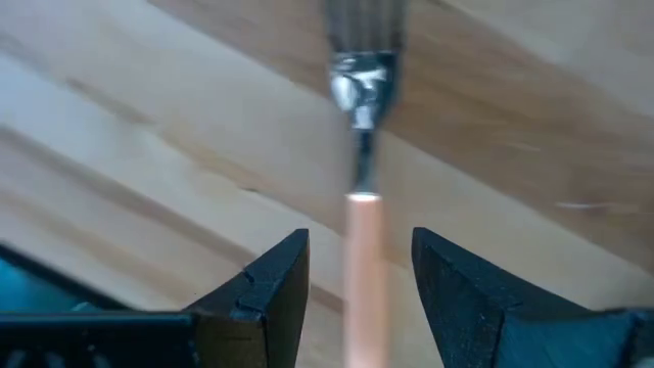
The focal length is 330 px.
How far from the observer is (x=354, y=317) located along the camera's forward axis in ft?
0.559

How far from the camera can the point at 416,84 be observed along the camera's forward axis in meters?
0.116

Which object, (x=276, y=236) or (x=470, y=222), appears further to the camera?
(x=276, y=236)

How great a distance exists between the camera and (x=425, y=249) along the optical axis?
93 mm

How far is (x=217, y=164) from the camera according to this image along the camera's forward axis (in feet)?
0.487

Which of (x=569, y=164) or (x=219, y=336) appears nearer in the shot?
(x=219, y=336)

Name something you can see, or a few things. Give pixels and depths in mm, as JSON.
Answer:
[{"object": "orange handle", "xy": [362, 268], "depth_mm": 154}]

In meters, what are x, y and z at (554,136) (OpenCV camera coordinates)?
(0.078, -0.017, 0.116)

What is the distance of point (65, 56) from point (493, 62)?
0.167 metres

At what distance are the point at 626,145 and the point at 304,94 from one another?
0.115 metres

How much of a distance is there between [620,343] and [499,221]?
104mm

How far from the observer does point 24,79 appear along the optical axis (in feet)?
0.481

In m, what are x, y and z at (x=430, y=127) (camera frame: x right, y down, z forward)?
(0.036, -0.021, 0.123)

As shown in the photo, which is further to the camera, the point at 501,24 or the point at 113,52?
the point at 113,52

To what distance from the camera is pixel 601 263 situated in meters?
0.136

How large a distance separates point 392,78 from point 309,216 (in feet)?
0.237

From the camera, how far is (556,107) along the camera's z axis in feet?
0.364

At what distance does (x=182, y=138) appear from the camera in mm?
145
